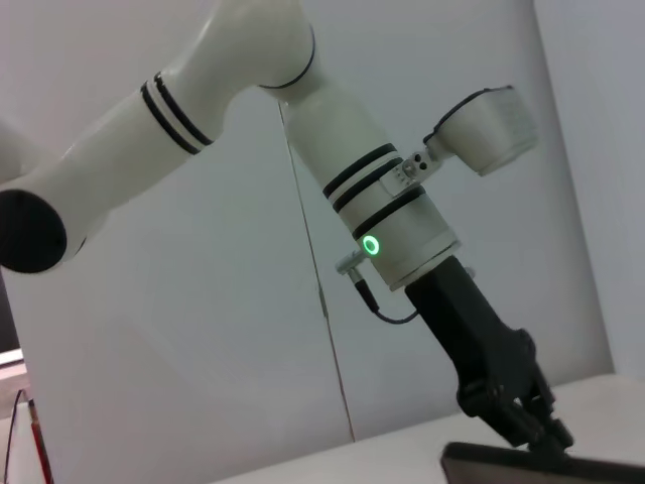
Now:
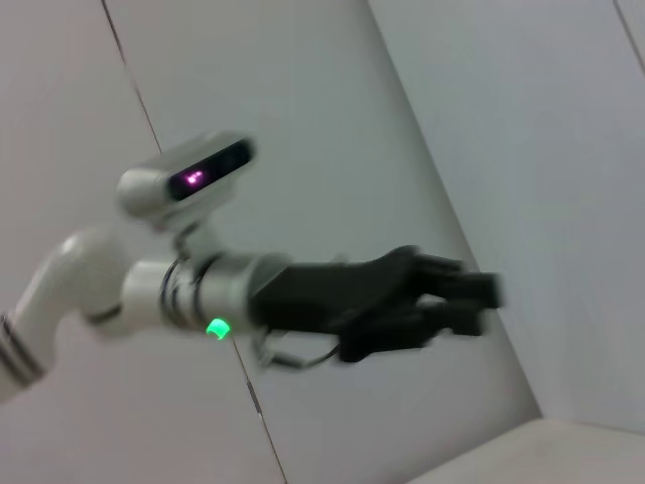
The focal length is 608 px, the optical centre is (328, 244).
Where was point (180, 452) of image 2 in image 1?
[244, 337]
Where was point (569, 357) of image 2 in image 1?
out of view
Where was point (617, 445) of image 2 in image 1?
out of view
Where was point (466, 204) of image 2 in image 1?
[573, 132]
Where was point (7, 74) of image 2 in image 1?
out of view
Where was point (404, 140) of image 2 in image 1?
[517, 53]
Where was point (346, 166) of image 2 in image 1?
[449, 75]
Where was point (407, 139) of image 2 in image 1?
[521, 53]
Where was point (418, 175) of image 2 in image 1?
[526, 95]
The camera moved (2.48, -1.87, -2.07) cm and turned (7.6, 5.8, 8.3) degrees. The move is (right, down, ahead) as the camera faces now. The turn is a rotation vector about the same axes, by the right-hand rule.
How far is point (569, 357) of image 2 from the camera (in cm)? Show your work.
In image 1: out of view, so can't triangulate
Estimated depth: about 77.3 cm
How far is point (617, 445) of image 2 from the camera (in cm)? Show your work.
In image 1: out of view, so can't triangulate
Estimated depth: about 70.5 cm
